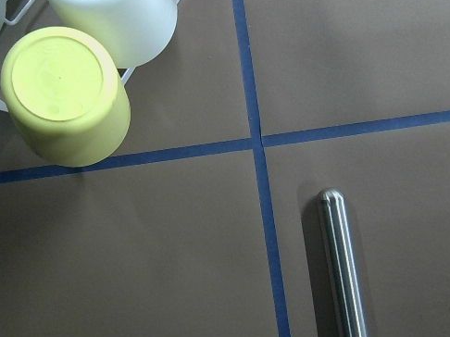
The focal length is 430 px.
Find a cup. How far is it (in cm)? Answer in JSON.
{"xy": [62, 86], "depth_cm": 21.6}
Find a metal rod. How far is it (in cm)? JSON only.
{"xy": [331, 202], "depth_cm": 35.1}
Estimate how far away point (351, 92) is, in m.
0.370
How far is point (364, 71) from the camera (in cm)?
37.1
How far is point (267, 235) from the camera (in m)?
0.368
